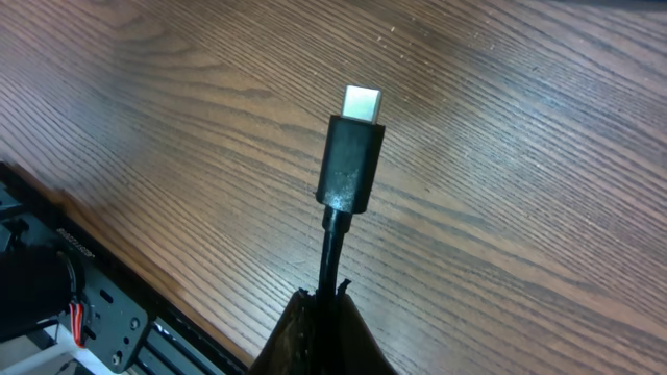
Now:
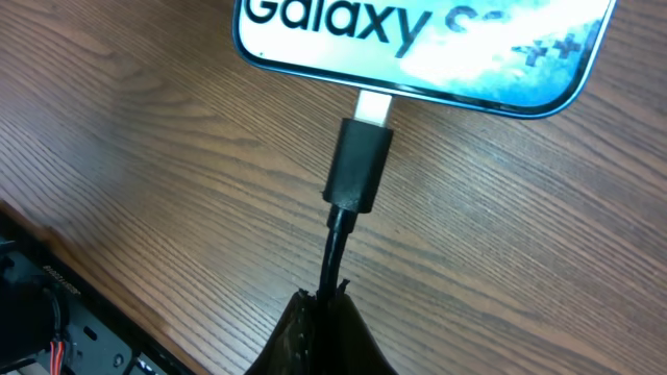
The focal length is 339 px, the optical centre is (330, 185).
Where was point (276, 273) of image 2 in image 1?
[293, 236]
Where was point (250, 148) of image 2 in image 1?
[261, 99]
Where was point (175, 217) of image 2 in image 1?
[185, 177]
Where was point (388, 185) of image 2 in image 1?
[416, 137]
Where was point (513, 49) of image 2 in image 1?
out of view
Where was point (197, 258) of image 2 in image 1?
[209, 221]
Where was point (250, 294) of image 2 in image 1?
[266, 258]
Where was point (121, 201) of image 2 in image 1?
[129, 162]
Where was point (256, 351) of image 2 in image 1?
[273, 320]
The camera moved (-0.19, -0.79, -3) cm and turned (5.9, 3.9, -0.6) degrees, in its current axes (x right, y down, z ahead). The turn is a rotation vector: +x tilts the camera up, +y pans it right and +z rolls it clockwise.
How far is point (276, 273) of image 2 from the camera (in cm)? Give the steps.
Match in image 1: (293, 236)
Lens distortion: small
With the camera's turn undone = (293, 236) rotated by (-5.9, -3.9, 0.6) degrees = (268, 273)
Shift in x = 268 - 276 = -8 px, too small to triangulate
Depth: about 28.2 cm
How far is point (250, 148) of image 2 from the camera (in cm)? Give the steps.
Match in image 1: (261, 99)
Lens distortion: small
With the camera's turn undone = (261, 99) rotated by (-5.9, -3.9, 0.6) degrees = (239, 133)
Shift in y = 133 - 148 = -15 px
Pixels from centre = 133 - 185 = -52 px
Depth = (focal length * move down - pixels from centre * move ahead) / shift = (339 * (-0.79) - (-52) * (-3)) / (-15) = (-267.81 - 156) / (-15) = -423.81 / (-15) = 28.3 cm
